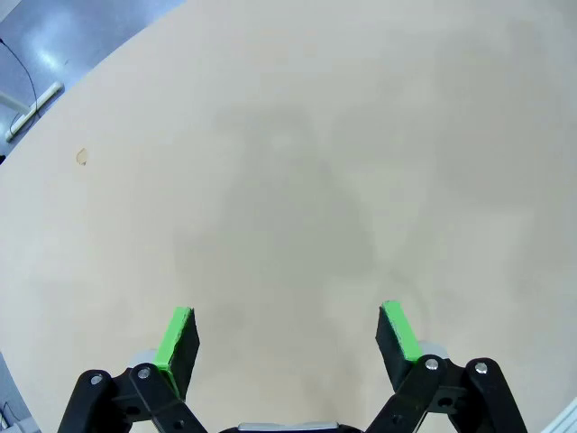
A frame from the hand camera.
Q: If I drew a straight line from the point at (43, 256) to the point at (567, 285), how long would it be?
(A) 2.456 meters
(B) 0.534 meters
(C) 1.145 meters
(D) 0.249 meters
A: (B)
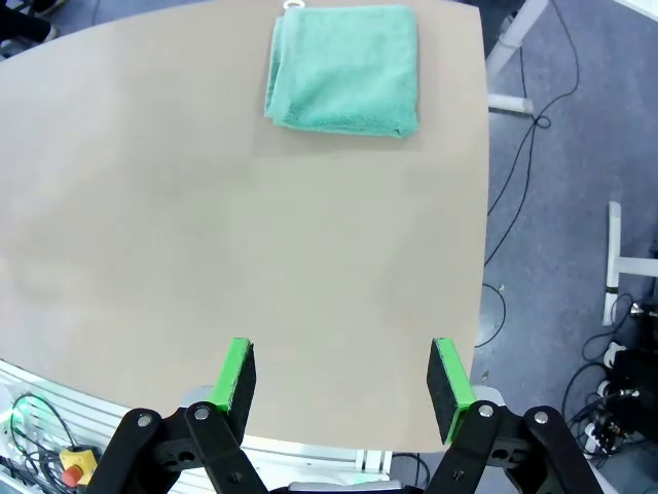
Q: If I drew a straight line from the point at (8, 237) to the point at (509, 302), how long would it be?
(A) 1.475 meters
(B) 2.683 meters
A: (A)
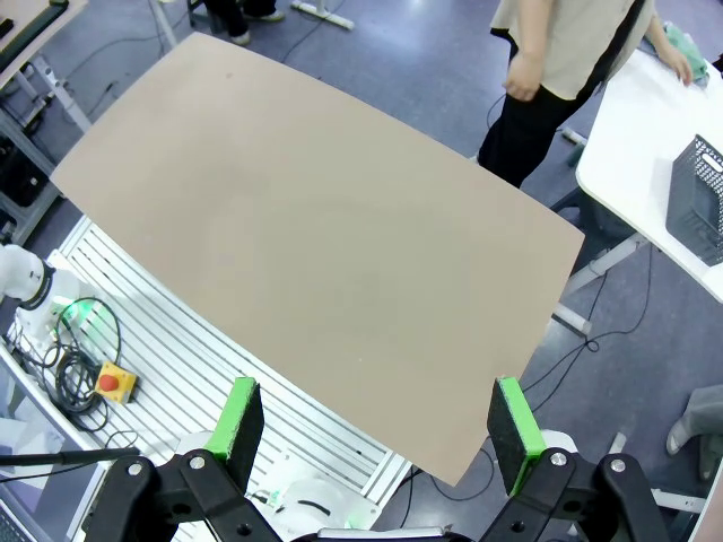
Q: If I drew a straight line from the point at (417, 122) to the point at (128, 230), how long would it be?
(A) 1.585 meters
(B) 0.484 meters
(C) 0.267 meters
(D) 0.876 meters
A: (A)
